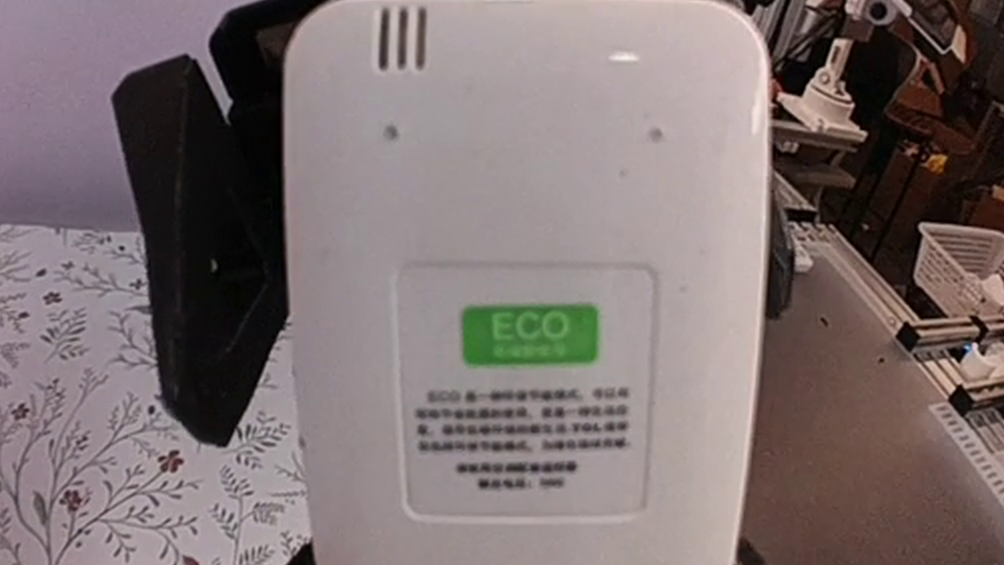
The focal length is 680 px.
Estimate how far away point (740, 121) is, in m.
0.074
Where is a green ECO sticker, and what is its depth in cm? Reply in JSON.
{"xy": [542, 335], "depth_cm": 7.5}
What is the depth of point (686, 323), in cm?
7.5
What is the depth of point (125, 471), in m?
0.385
